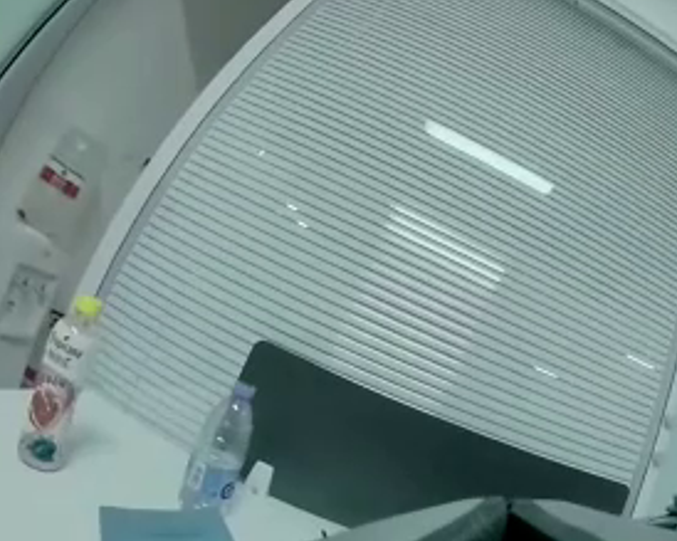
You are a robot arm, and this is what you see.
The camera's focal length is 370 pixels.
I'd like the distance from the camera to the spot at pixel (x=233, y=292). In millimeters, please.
793 mm.
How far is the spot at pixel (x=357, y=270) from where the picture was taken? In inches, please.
30.3 in.
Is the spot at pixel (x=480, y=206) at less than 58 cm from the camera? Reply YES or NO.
NO.
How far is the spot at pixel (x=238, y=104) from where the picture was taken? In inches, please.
36.2 in.
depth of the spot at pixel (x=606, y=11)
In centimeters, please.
90.4 cm.
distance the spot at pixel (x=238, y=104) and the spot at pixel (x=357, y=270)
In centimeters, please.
50.1 cm.
